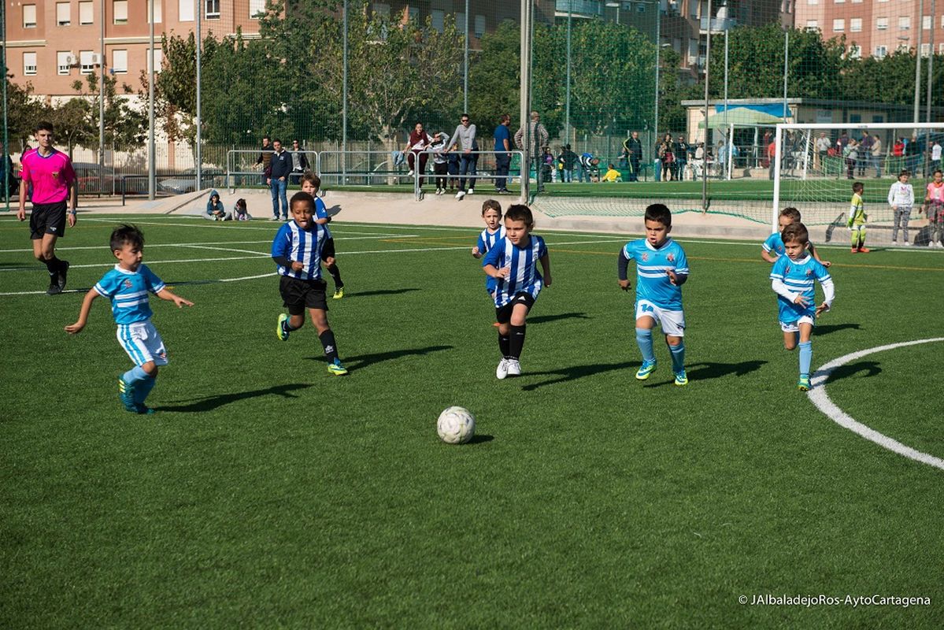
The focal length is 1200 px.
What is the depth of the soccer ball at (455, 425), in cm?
671.1
